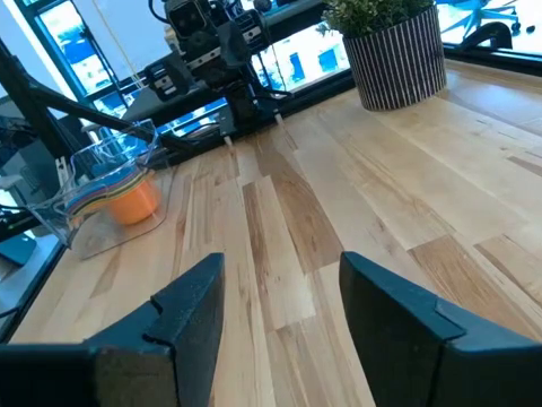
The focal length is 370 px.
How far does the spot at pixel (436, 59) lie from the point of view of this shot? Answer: about 53.4 cm
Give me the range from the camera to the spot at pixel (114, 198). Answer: about 48.5 cm
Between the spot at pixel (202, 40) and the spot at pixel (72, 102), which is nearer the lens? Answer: the spot at pixel (202, 40)
